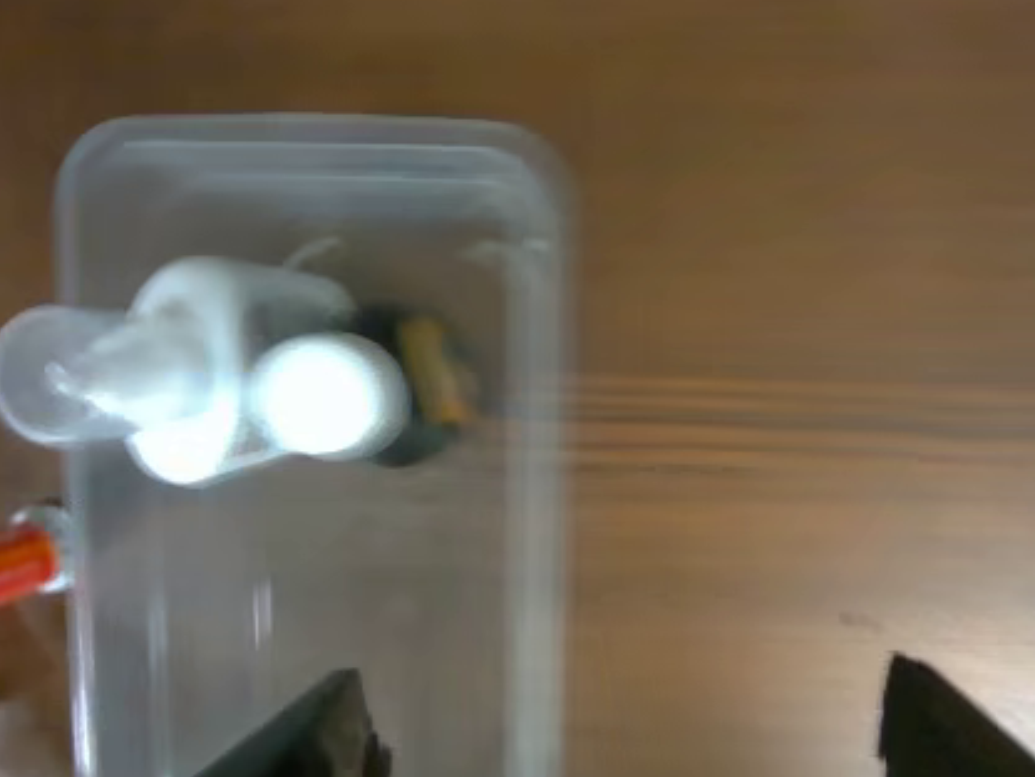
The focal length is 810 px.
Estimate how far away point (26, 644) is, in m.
0.335
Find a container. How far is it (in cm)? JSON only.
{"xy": [294, 572], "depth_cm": 32.5}
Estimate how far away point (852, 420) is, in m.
0.306
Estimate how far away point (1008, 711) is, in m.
0.314
